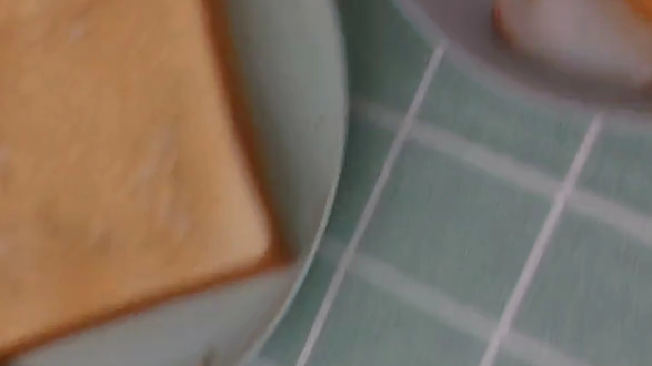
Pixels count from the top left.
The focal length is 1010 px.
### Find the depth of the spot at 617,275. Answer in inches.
10.7 in.

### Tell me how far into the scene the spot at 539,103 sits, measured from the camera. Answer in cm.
26.6 cm.

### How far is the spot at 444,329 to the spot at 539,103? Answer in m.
0.069 m.

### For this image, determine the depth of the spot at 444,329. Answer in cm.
28.6 cm.

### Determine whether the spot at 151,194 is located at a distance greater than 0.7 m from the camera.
No.

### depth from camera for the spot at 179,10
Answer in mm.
306 mm.

